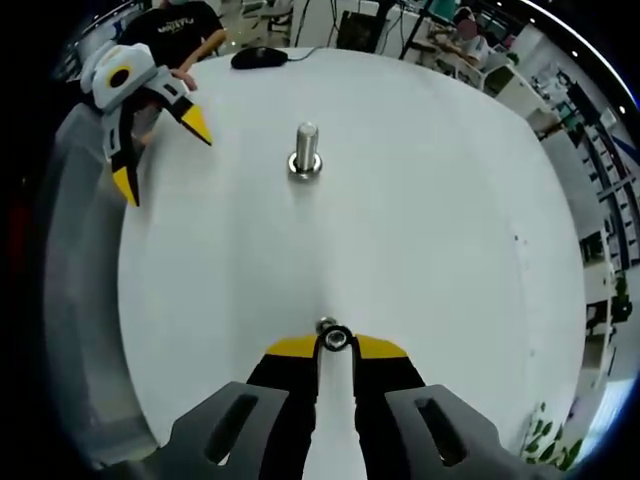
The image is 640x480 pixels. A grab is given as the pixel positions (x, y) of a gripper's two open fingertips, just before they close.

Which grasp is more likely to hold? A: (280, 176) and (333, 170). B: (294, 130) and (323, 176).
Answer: B

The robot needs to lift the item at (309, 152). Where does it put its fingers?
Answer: [[288, 153], [322, 150]]

